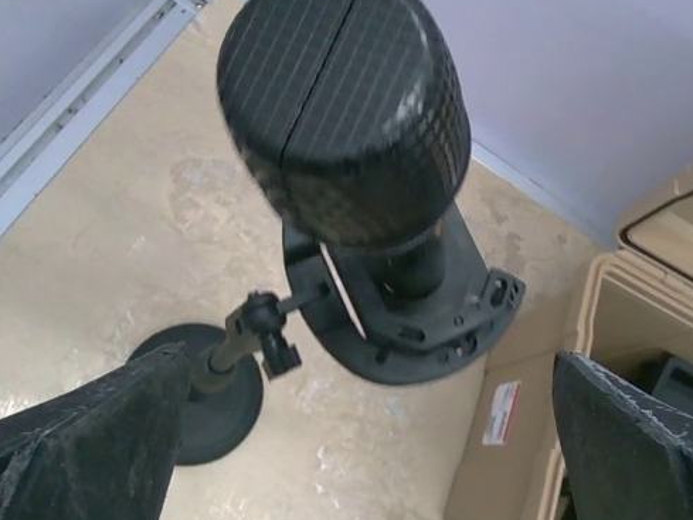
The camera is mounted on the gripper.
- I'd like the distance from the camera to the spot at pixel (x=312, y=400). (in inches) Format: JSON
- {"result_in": 20.6}
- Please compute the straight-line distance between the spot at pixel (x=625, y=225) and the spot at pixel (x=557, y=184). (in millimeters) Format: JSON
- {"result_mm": 243}
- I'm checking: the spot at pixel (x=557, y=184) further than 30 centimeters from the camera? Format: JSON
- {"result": true}
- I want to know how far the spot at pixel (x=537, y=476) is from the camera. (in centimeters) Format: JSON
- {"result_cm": 39.1}
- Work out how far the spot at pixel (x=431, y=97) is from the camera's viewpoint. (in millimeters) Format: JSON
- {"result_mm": 92}
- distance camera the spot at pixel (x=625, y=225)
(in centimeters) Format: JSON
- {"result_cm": 43.1}
